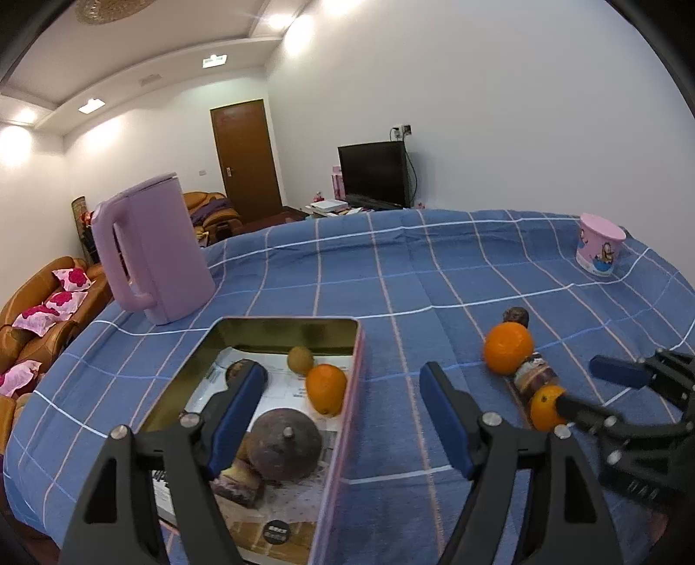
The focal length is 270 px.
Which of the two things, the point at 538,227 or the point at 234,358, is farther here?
the point at 538,227

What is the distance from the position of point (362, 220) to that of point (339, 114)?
2.222m

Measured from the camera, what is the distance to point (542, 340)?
21.9cm

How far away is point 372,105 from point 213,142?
2.944 m

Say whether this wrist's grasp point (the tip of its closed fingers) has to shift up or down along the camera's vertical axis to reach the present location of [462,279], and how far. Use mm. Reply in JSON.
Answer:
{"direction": "up", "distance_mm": 59}

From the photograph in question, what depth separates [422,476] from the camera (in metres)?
0.140

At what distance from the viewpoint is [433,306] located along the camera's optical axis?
0.986 feet

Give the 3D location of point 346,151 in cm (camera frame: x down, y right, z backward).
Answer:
(-115.4, 5.1, -188.7)

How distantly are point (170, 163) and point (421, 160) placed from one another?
367.0 centimetres

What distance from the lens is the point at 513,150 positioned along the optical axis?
899 mm

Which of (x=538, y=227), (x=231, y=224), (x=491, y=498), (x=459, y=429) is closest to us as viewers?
(x=491, y=498)

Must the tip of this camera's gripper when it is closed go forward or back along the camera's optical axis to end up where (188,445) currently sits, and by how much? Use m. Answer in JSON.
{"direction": "back", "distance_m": 0.072}

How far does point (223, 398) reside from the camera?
0.269 feet

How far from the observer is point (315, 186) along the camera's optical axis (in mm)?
3077

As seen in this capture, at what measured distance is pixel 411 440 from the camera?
16.6 cm

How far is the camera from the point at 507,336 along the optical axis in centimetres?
19.1

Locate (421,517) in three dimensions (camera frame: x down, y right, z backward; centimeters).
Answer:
(13.4, 5.0, -11.5)

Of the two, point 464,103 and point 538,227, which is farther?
point 464,103

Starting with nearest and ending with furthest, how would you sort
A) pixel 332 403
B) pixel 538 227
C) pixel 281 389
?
pixel 332 403
pixel 281 389
pixel 538 227

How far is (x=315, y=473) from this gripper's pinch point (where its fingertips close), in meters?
0.091

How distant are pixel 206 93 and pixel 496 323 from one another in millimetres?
4716

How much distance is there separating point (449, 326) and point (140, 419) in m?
0.341

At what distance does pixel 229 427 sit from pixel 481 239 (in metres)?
0.443

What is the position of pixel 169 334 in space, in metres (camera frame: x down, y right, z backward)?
(0.053, -0.243, -0.319)

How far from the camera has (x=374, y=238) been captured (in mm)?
416

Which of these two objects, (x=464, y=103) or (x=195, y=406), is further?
(x=464, y=103)

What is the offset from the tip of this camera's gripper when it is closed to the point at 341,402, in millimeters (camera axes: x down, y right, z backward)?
(44, 1, -59)
